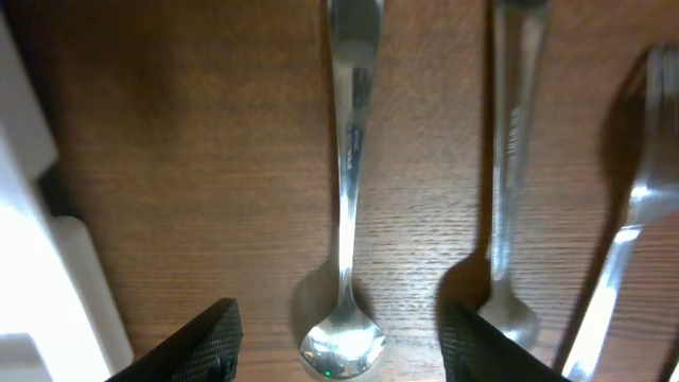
* **d(the surface at x=514, y=363, the surface at x=42, y=247) (m):** 0.116
* **camera-to-surface at x=42, y=247 distance (m):** 0.092
* **the surface at x=174, y=187 depth estimate (m):** 0.141
* **the surface at x=190, y=265 depth value (m):** 0.155
* **foreground pick, the surface at x=644, y=358 vs the surface at x=126, y=249:** surface at x=126, y=249
